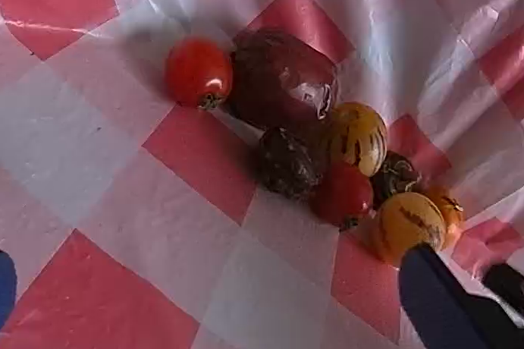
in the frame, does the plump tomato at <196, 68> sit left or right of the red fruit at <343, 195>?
left
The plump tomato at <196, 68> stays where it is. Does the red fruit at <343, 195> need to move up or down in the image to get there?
up
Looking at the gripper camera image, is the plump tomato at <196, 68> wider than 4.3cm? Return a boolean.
false
